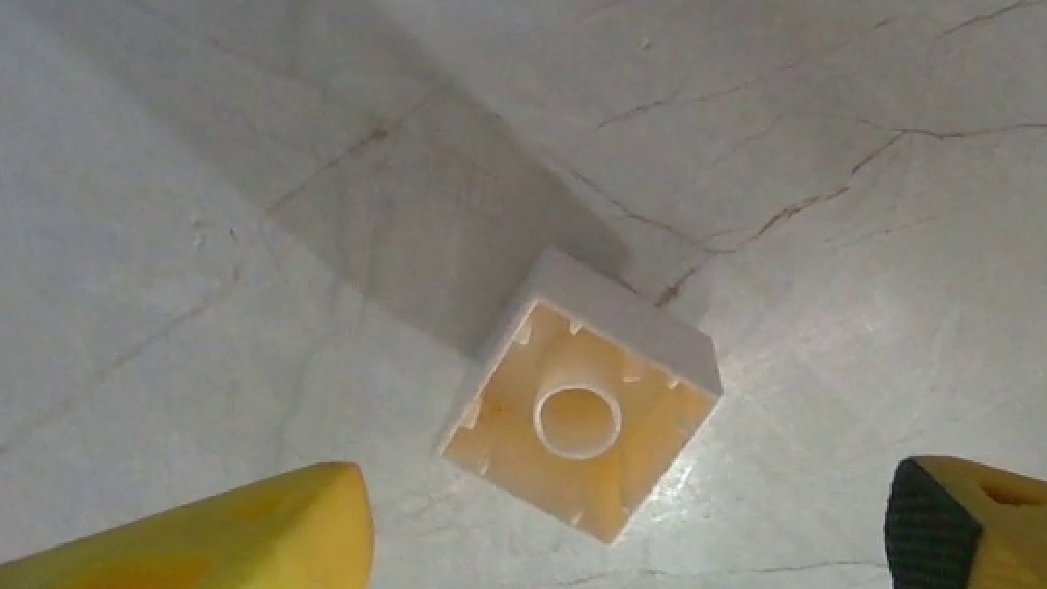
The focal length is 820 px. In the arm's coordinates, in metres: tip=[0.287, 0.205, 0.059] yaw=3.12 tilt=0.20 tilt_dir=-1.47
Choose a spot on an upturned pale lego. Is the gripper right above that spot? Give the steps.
Upturned pale lego: pixel (581, 419)
Where the gripper would land: (634, 394)
Error right in the picture ≈ -0.008 m
Error up in the picture ≈ -0.005 m
Picture right, in the arm's axes = (cos(yaw), sin(yaw)) = (cos(3.12), sin(3.12)) = (-1.000, 0.022)
Picture up, in the arm's axes = (-sin(yaw), cos(yaw)) = (-0.022, -1.000)
Move = error right * picture right + error up * picture up = -0.008 * (-1.000, 0.022) + (-0.005) * (-0.022, -1.000) = (0.008, 0.005) m
New position = tip + move = (0.287, 0.205) + (0.008, 0.005) = (0.295, 0.210) m
Length of the move = sqrt(0.008^2 + 0.005^2) = 0.009 m
Lined up (within 0.02 m)? 0.009 < 0.02, so yes
